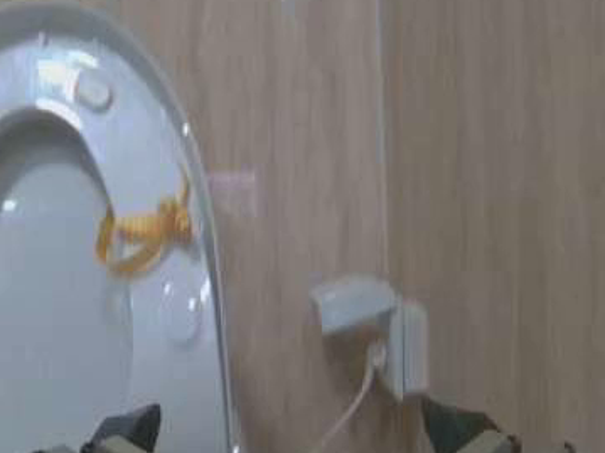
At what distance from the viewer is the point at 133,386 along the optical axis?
49.5 centimetres

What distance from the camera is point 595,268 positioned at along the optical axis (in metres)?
0.443

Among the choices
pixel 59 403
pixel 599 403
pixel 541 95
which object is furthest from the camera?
pixel 59 403

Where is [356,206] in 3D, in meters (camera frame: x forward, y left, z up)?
(0.897, -0.085, 0.025)

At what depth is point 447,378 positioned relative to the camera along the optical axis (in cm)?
71.4

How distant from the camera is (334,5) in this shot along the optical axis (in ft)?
2.985

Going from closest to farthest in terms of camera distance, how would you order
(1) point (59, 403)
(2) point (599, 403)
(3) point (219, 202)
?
(2) point (599, 403)
(1) point (59, 403)
(3) point (219, 202)

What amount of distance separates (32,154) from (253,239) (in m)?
0.371

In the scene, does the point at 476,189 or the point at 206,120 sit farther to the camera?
the point at 206,120

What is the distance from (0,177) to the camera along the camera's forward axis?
1.875 feet

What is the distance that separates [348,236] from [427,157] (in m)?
0.186

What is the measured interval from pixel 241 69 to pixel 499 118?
1.455ft

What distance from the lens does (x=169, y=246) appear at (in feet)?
1.734

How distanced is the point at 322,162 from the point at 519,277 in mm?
407

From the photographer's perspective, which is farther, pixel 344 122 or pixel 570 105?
pixel 344 122

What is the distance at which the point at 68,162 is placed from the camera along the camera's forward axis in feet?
1.944

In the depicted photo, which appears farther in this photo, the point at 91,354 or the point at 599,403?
the point at 91,354

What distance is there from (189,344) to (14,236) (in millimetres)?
231

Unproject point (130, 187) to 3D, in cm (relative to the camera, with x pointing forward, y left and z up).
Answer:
(55.2, 17.8, 3.0)

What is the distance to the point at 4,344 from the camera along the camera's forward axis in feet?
1.819

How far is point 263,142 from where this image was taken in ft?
2.898

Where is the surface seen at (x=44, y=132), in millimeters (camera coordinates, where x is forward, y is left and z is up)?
(584, 284, 78)

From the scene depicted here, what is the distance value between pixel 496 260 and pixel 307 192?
36.4cm
